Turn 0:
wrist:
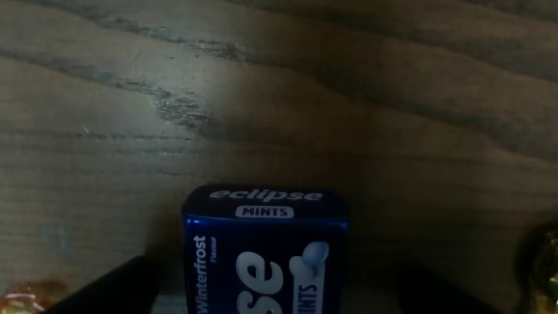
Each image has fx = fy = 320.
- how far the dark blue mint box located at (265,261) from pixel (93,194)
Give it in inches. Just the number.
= 2.3
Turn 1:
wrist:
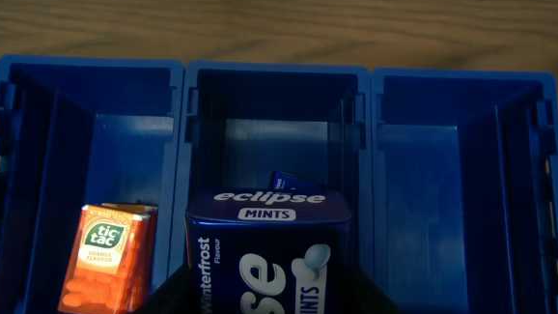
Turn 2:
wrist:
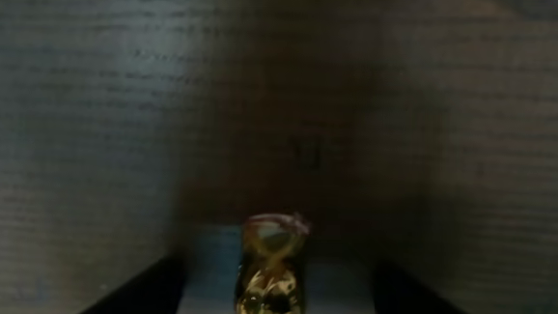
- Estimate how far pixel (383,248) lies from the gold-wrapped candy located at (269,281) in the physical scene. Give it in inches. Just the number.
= 1.4
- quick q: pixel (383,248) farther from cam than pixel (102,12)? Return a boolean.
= true
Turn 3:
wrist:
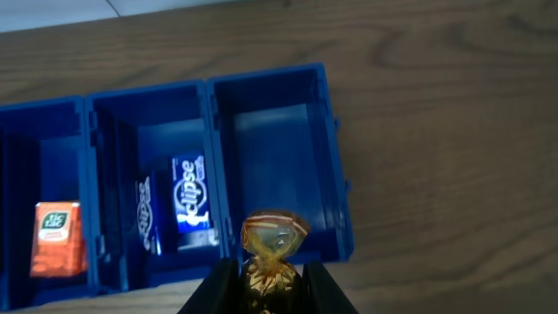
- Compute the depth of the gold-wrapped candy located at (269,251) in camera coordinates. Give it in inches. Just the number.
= 3.4
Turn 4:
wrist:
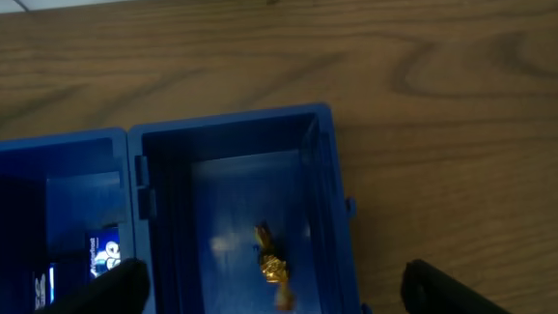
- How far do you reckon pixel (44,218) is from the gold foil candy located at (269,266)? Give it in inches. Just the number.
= 6.3
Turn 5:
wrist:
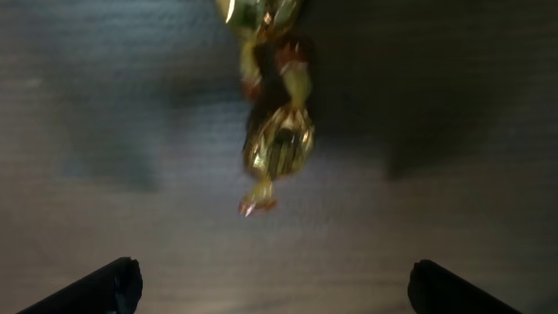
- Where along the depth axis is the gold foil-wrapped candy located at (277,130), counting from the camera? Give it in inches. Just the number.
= 3.8
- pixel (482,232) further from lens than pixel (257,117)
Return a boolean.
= true
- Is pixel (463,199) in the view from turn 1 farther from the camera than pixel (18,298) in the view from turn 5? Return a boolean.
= true
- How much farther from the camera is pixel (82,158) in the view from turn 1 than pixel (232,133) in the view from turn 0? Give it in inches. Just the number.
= 5.3
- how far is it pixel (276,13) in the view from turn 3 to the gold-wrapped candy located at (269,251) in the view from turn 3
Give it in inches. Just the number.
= 13.5
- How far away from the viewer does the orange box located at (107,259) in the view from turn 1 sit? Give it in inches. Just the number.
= 7.3
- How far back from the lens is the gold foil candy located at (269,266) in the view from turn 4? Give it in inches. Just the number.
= 8.2
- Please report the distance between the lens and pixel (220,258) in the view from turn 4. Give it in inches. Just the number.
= 8.7
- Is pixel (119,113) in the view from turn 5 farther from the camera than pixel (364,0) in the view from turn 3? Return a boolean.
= false
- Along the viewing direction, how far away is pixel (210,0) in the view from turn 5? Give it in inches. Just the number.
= 3.4
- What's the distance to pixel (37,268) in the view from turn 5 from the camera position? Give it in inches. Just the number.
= 5.7
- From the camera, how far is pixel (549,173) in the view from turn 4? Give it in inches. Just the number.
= 9.8
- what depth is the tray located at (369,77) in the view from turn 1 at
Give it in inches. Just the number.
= 6.8
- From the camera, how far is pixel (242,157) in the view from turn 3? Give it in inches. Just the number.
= 13.1
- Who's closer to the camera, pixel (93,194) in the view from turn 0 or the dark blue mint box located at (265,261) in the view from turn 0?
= dark blue mint box located at (265,261) in the view from turn 0
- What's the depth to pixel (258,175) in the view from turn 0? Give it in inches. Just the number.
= 3.6
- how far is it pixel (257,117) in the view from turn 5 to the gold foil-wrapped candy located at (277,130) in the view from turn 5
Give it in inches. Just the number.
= 0.6
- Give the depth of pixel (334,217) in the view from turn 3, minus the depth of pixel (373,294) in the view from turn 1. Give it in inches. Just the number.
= 8.0
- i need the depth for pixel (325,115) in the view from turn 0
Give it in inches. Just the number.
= 3.5
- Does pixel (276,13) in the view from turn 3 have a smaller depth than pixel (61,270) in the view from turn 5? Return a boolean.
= false
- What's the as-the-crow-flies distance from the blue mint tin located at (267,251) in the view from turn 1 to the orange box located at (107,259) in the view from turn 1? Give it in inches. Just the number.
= 6.1
